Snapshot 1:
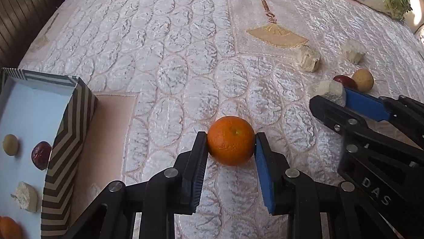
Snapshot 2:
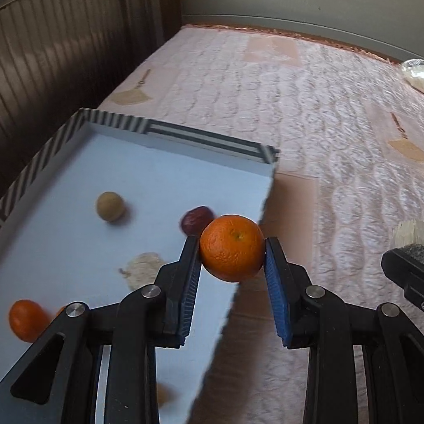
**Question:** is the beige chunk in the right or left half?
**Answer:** Left.

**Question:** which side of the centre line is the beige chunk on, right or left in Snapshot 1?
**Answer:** Right.

